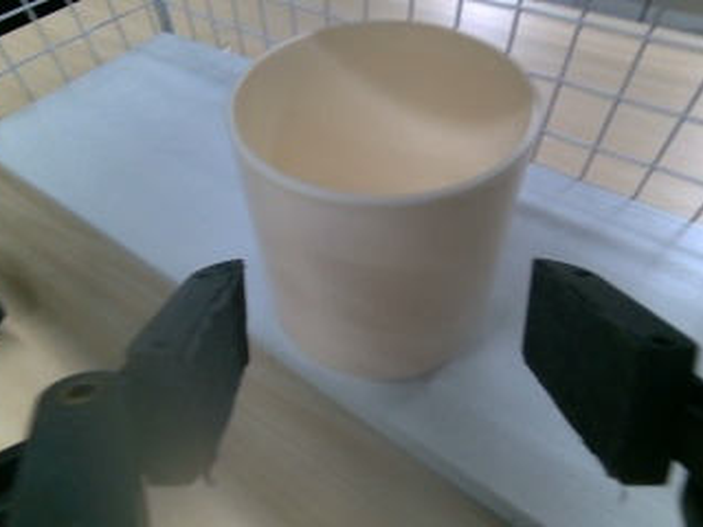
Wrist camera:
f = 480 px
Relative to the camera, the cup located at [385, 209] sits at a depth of 4.0 inches.
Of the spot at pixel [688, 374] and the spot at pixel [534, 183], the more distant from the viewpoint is the spot at pixel [534, 183].
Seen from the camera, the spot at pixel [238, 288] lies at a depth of 3.7 inches.
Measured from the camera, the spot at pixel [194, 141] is 10.5 inches away.
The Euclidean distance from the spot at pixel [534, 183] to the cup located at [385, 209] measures 6.3 inches.
